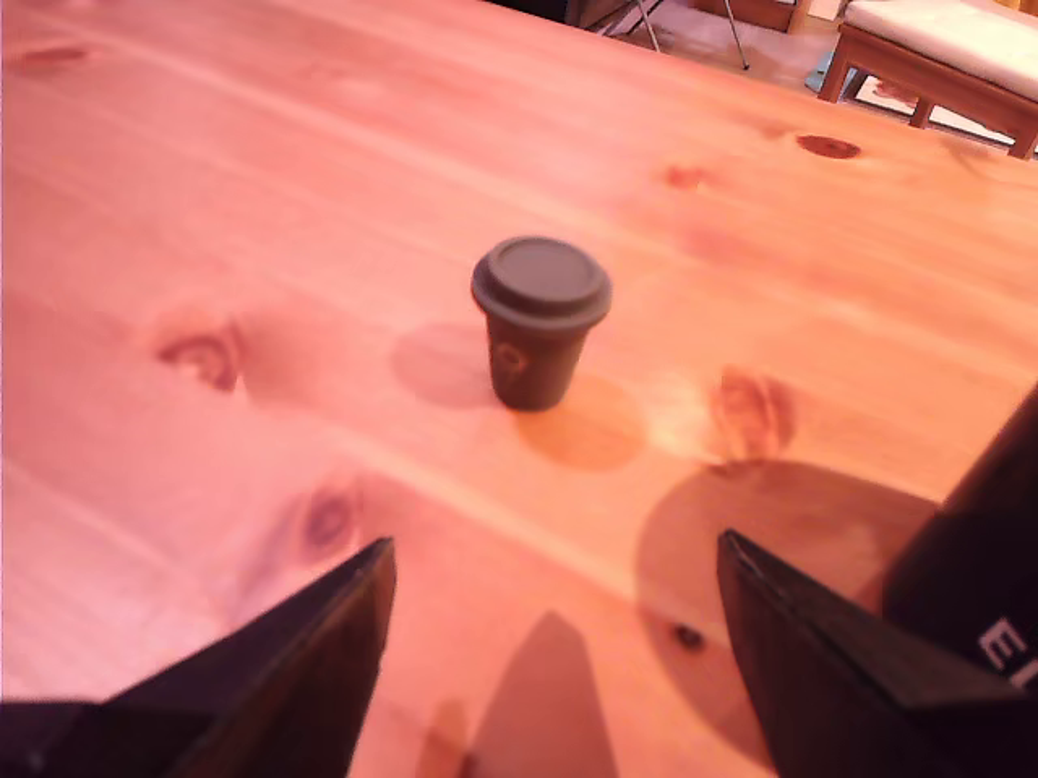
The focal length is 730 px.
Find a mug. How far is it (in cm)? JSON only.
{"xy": [975, 568], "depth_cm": 14.1}
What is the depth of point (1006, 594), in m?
0.133
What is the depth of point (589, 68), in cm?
38.7
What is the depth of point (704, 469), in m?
0.200
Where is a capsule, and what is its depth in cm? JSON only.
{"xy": [540, 321], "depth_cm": 18.0}
